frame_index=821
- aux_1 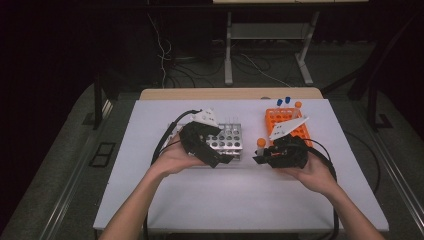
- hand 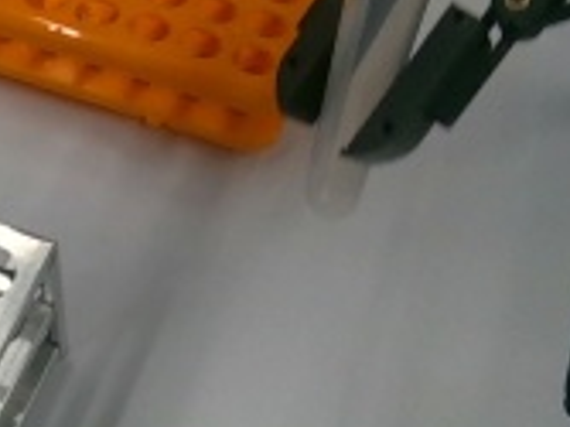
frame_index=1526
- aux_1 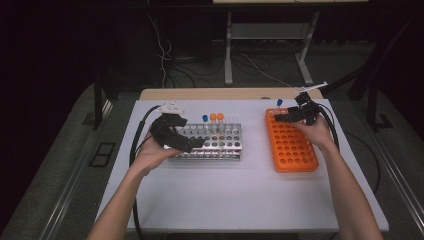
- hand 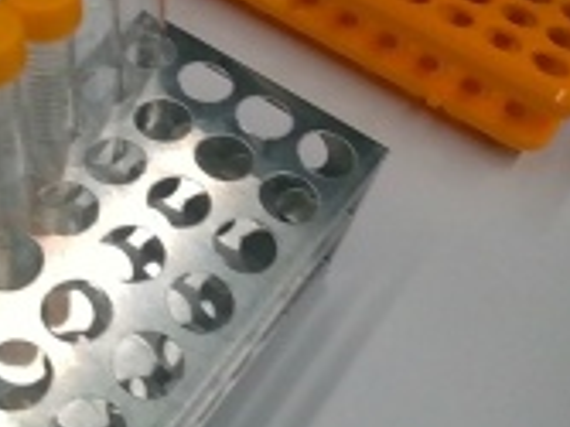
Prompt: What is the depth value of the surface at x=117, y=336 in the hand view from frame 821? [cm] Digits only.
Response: 27.3

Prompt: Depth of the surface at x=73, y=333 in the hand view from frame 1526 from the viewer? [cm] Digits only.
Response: 18.5

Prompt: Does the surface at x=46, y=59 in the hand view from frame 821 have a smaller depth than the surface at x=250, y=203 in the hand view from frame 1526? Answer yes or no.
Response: no

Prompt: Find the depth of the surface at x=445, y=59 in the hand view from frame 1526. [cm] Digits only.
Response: 34.2

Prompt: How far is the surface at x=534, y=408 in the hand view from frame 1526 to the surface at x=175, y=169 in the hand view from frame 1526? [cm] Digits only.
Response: 16.7

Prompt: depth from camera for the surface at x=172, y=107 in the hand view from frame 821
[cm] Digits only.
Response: 31.3

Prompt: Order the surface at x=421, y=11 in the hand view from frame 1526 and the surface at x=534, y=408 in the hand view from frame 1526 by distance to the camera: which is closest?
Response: surface at x=534, y=408 in the hand view from frame 1526

